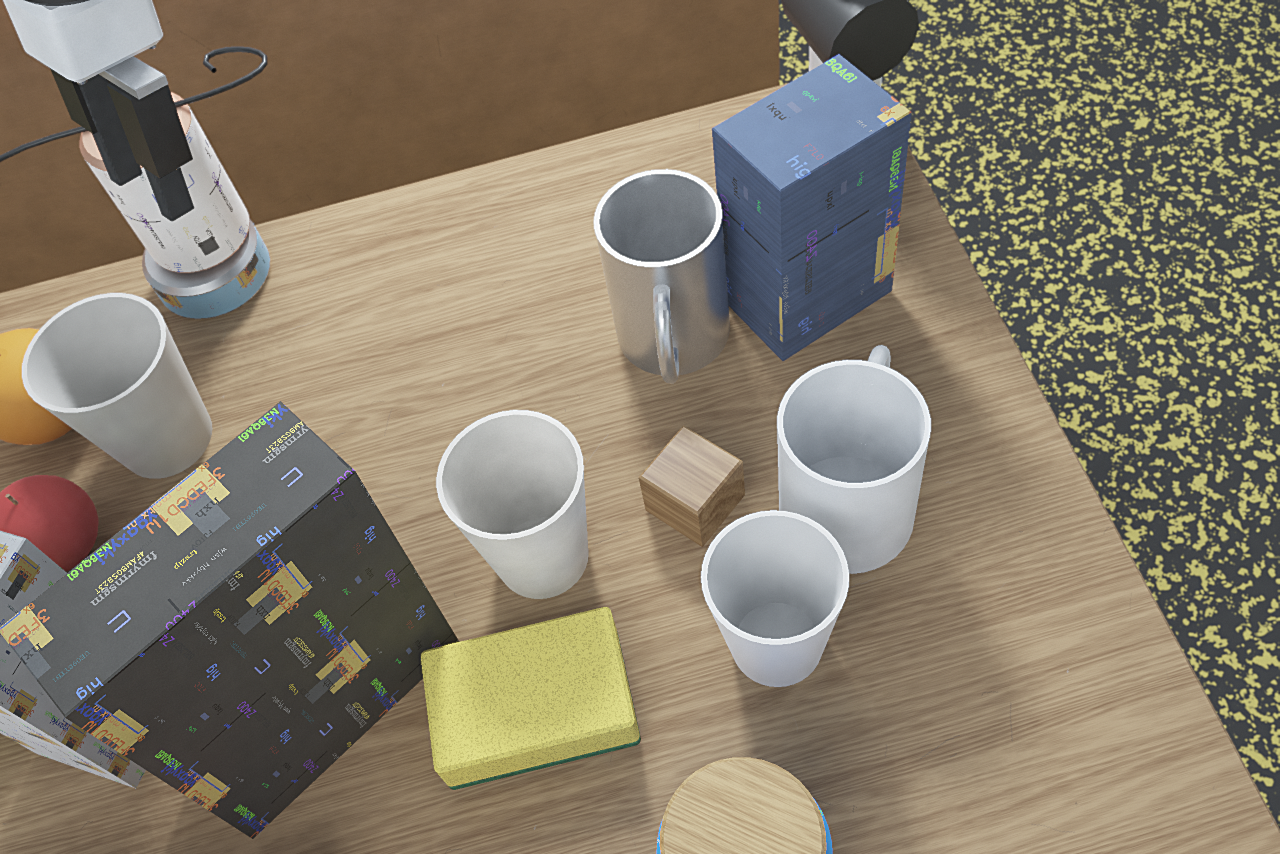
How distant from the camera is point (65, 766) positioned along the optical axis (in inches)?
28.04

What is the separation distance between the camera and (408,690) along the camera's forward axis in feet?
2.335

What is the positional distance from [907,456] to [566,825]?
0.286m

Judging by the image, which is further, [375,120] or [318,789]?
[375,120]

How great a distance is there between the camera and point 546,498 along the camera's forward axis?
74.6 cm

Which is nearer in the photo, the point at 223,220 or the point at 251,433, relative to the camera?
the point at 251,433

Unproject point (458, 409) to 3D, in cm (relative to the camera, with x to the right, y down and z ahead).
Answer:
(-12.2, -1.2, 81.8)

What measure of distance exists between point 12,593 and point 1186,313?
5.105 ft

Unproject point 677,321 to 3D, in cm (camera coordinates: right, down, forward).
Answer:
(2.4, -6.6, 76.4)

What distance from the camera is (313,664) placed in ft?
2.032

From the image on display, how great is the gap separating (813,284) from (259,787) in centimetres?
43.7

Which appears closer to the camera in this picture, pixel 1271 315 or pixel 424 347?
pixel 424 347

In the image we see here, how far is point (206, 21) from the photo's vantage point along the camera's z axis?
1059 millimetres

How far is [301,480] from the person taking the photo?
0.551m

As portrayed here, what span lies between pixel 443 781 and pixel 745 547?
21.6 cm

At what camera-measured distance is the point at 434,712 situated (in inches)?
26.29

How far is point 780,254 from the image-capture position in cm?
71.7
